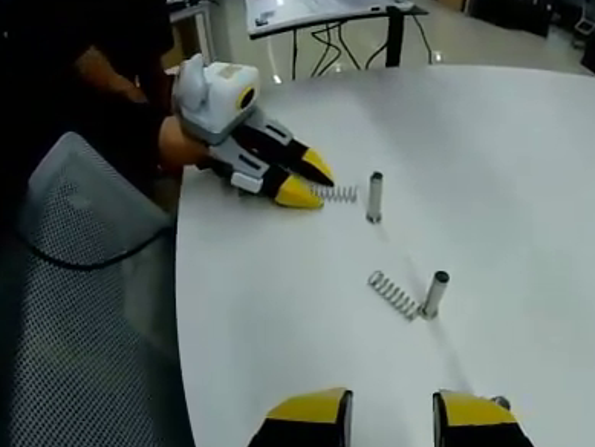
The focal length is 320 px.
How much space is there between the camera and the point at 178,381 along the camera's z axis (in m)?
0.277

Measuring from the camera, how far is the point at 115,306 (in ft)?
0.864

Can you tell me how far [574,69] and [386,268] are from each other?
4.369 m

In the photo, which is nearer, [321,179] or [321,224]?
[321,224]

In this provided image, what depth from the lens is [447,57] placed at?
100.58 inches

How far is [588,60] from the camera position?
102.50 inches

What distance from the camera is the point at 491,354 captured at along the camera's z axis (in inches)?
8.52

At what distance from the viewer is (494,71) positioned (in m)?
0.566

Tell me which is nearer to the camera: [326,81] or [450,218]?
[450,218]

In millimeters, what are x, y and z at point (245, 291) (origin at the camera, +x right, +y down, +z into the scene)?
(-50, 62, 298)

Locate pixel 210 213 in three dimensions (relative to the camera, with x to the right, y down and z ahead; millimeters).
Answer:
(-104, -13, 373)

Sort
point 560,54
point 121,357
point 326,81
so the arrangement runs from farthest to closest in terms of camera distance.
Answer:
point 560,54 > point 326,81 > point 121,357

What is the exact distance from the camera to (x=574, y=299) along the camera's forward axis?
226 mm

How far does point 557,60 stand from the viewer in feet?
8.927

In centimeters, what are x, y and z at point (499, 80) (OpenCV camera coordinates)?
(39.5, -31.5, 53.2)

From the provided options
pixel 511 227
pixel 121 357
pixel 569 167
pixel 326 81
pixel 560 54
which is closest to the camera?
pixel 121 357

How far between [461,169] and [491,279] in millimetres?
163

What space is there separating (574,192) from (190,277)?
0.487 m

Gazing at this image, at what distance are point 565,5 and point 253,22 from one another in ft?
20.253

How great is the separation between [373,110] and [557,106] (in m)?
0.396

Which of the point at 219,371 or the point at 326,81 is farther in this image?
the point at 326,81

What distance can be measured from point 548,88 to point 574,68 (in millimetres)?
3843

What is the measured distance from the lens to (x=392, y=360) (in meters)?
0.233
